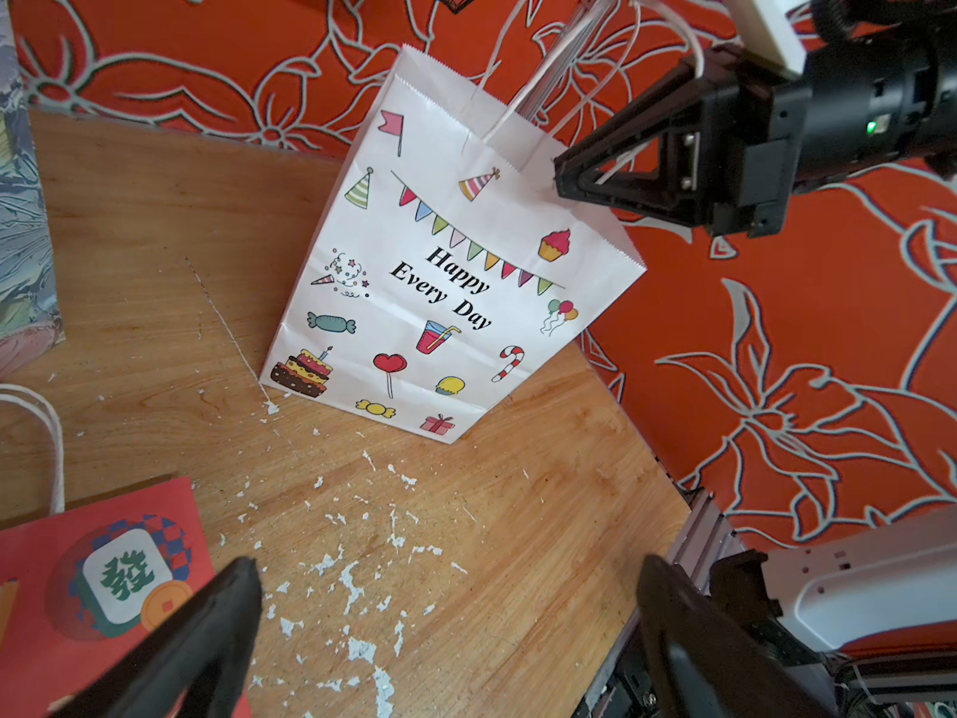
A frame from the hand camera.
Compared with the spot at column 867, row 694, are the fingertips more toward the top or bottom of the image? top
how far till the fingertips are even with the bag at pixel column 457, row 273 0.229 metres
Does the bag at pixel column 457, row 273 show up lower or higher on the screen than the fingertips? higher
